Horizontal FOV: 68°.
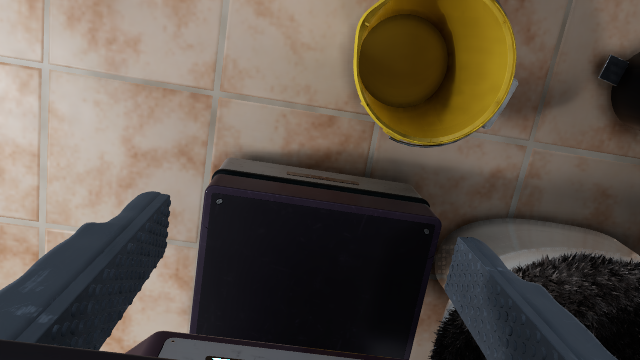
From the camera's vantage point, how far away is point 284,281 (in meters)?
0.794

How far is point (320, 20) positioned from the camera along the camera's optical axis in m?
0.920

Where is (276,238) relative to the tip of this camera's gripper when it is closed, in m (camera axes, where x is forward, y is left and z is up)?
(0.590, 0.068, -0.071)

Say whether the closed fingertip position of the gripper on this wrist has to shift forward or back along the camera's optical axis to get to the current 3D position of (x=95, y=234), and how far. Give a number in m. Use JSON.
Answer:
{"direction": "back", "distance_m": 0.053}

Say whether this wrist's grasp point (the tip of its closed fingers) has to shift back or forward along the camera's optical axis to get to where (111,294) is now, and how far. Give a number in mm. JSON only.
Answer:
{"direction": "back", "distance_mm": 61}

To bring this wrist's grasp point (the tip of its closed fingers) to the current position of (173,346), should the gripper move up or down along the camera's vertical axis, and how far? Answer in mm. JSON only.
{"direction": "down", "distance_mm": 131}

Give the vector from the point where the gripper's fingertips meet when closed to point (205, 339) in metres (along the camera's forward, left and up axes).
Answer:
(0.278, 0.109, -0.131)

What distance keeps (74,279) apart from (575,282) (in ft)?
2.029

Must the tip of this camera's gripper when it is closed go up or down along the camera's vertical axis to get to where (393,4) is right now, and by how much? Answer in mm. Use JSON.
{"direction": "up", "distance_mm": 313}

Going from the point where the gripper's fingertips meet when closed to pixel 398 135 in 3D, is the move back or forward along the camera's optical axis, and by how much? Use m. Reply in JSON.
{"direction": "forward", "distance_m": 0.557}

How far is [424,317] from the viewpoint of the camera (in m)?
1.098

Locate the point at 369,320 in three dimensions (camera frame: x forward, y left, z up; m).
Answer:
(0.820, -0.086, -0.244)

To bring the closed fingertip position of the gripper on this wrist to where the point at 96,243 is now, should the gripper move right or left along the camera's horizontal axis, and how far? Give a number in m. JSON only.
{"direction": "left", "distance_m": 0.057}

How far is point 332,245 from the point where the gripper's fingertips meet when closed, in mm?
603

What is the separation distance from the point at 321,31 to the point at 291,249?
434 millimetres

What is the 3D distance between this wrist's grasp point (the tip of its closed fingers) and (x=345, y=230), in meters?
0.596

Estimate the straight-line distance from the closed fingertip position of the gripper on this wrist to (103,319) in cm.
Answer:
8.3

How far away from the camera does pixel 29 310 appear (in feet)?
0.304

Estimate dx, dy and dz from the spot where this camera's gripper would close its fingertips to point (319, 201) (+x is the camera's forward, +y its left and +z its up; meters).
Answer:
(0.578, -0.002, -0.010)

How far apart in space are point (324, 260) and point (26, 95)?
0.675m
